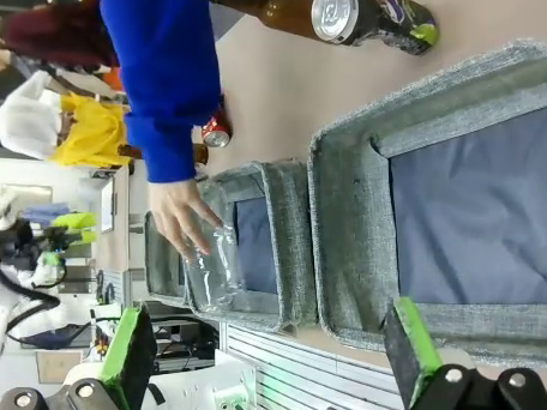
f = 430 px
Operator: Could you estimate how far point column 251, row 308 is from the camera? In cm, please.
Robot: About 70.4 cm.
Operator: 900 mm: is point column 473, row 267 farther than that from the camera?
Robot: No.
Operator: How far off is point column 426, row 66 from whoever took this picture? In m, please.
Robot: About 0.428 m.
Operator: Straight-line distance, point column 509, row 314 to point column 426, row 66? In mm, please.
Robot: About 264 mm.
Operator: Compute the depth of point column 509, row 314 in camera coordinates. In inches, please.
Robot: About 13.0 in.
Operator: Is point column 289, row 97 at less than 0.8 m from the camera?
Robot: Yes.
